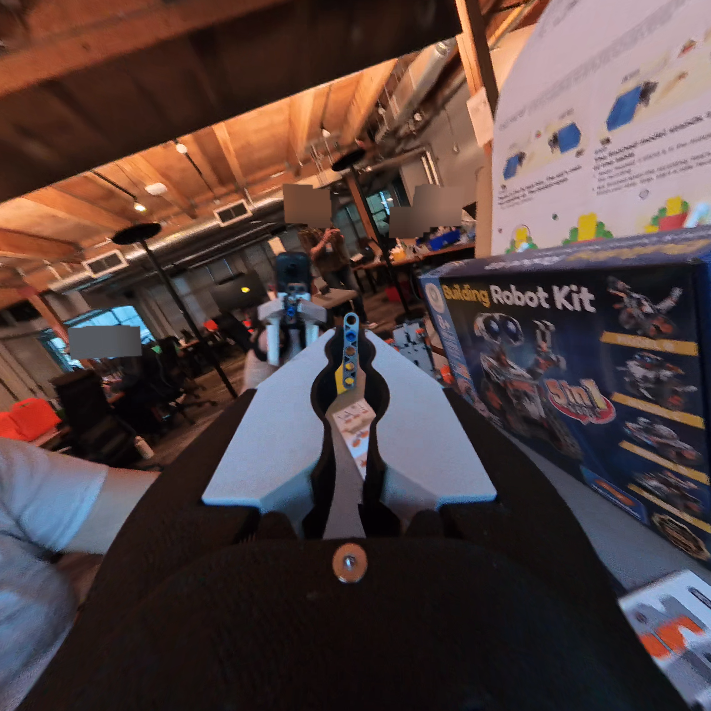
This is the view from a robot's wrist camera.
How far into the scene is the spot at pixel <54, 119>, counting from the camera? 236 cm.
how far away is the spot at pixel <63, 151> from the spot at pixel <89, 117> 37 cm.
How far off is the spot at pixel <697, 434> from whoever took this picture? 17 cm.
Any idea how far the spot at pixel <119, 138> is from the spot at pixel <212, 93>? 89 cm.
Tell me the distance from the camera to the spot at pixel <63, 151>. 248 cm.
Taking 100 cm as the threshold, is the spot at pixel <336, 291> beyond it from the camera? Yes.
Straight-line distance, the spot at pixel <54, 119> to the spot at pixel <697, 434>? 388 cm.
From this vantage point, how far off is the spot at pixel <212, 93>? 260 cm.
